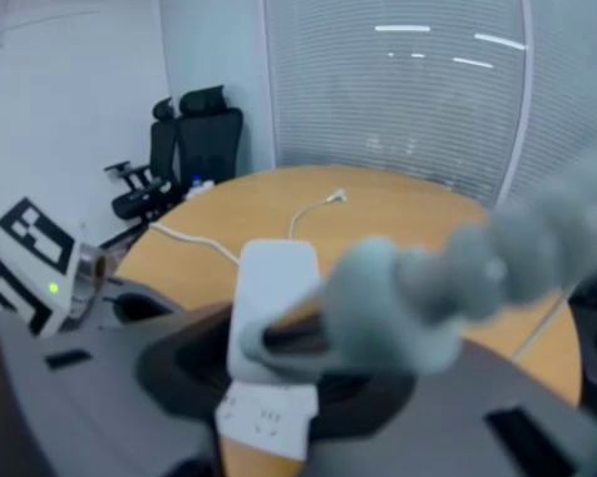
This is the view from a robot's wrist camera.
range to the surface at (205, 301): 25.3 centimeters
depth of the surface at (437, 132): 54.9 centimeters
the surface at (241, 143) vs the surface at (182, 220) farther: the surface at (241, 143)
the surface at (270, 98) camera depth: 77.4 centimeters
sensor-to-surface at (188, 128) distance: 94.8 centimeters
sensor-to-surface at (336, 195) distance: 49.6 centimeters
